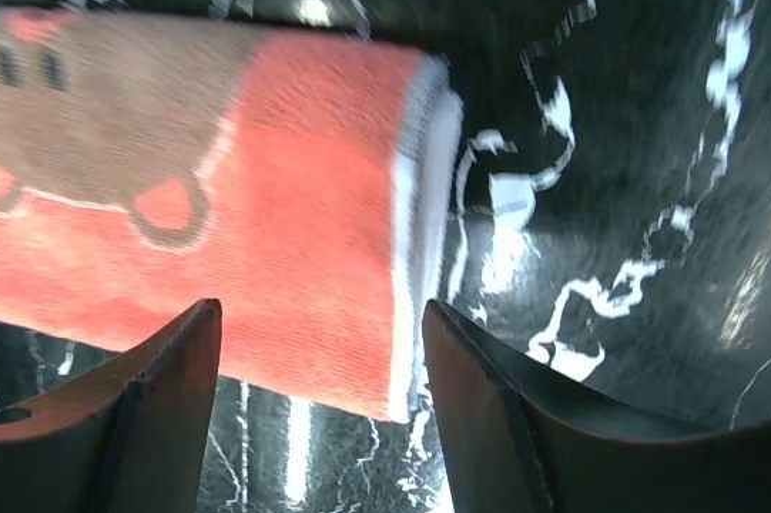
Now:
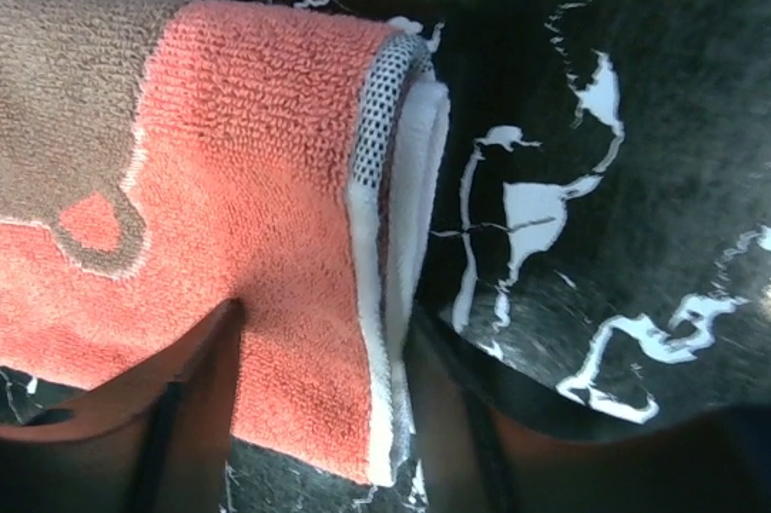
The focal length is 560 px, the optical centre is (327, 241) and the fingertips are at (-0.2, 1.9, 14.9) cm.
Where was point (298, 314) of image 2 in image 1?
[338, 276]
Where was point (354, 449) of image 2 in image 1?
[378, 389]
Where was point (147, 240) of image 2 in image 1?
[212, 219]
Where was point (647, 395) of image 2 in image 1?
[598, 345]
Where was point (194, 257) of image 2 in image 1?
[251, 232]
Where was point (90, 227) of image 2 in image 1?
[163, 209]
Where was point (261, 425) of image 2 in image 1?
[297, 378]
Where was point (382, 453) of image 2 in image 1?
[401, 393]
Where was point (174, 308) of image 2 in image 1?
[227, 278]
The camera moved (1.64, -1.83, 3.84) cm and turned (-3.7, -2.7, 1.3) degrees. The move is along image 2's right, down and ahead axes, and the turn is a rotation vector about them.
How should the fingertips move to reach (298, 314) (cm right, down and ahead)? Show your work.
Match in image 1: (338, 276)
Lens distortion: small
Corrected for the turn = (338, 276) rotated by (3.7, 2.7, -1.3) degrees = (365, 239)
Parallax in y = 239 − 314 = -75 px
Pixels from centre = 239 − 241 = -2 px
Depth = (focal length × move down − pixels from centre × move ahead) ÷ parallax = (560 × (-1.83) − (-2) × 3.84) ÷ (-75) = (-1024.8 − (-7.68)) ÷ (-75) = -1017.12 ÷ (-75) = 13.6 cm
Right of the camera = (x − centre x) × depth ÷ focal length = (298 − 327) × 13.6 ÷ 560 = -0.7 cm
Down from the camera = (y − centre y) × depth ÷ focal length = (314 − 241) × 13.6 ÷ 560 = 1.8 cm
Offset = (right, down, depth) − fingertips = (-0.7, 1.8, 13.6) − (-0.2, 1.9, 14.9) = (-0.5, -0.1, -1.3) cm
Between the fingers? maybe
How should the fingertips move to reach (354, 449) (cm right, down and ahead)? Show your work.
Match in image 1: (378, 389)
Lens distortion: small
Corrected for the turn = (378, 389) rotated by (3.7, 2.7, -1.3) degrees = (407, 350)
Parallax in y = 350 − 449 = -99 px
Pixels from centre = 350 − 241 = 109 px
Depth = (focal length × move down − pixels from centre × move ahead) ÷ parallax = (560 × (-1.83) − 109 × 3.84) ÷ (-99) = (-1024.8 − 418.56) ÷ (-99) = -1443.36 ÷ (-99) = 14.6 cm
Right of the camera = (x − centre x) × depth ÷ focal length = (354 − 327) × 14.6 ÷ 560 = 0.7 cm
Down from the camera = (y − centre y) × depth ÷ focal length = (449 − 241) × 14.6 ÷ 560 = 5.4 cm
Offset = (right, down, depth) − fingertips = (0.7, 5.4, 14.6) − (-0.2, 1.9, 14.9) = (0.9, 3.5, -0.3) cm
Between the fingers? no
